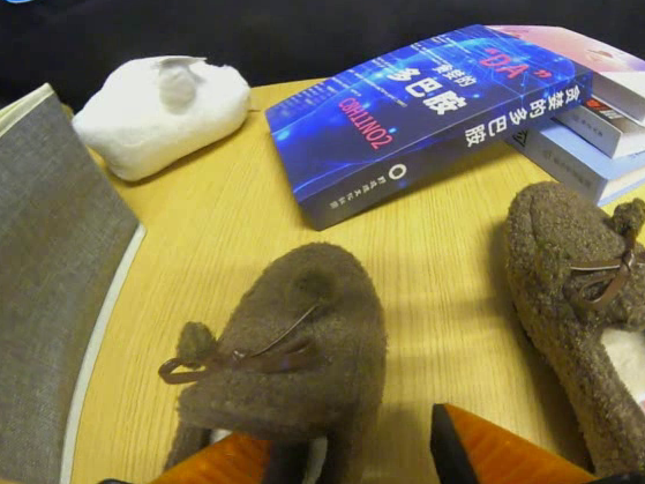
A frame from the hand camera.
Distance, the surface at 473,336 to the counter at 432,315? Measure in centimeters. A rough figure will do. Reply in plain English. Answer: Close to 3 cm.
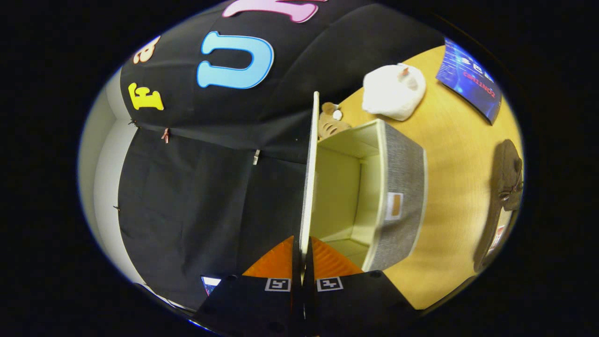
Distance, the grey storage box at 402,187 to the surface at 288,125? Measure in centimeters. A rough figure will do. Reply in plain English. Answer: Close to 74 cm.
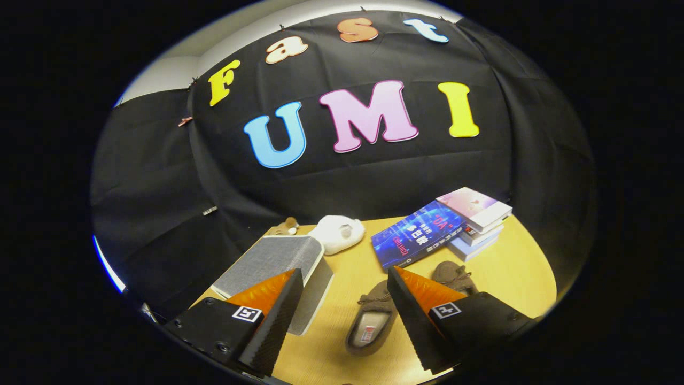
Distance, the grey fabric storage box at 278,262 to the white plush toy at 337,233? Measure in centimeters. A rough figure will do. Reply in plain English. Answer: Close to 23 cm.
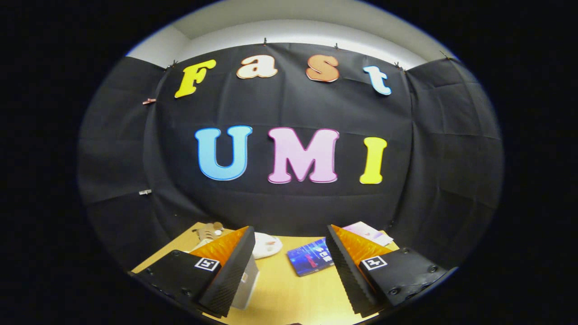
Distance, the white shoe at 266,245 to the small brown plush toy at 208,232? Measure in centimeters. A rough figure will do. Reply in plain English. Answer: Close to 35 cm.
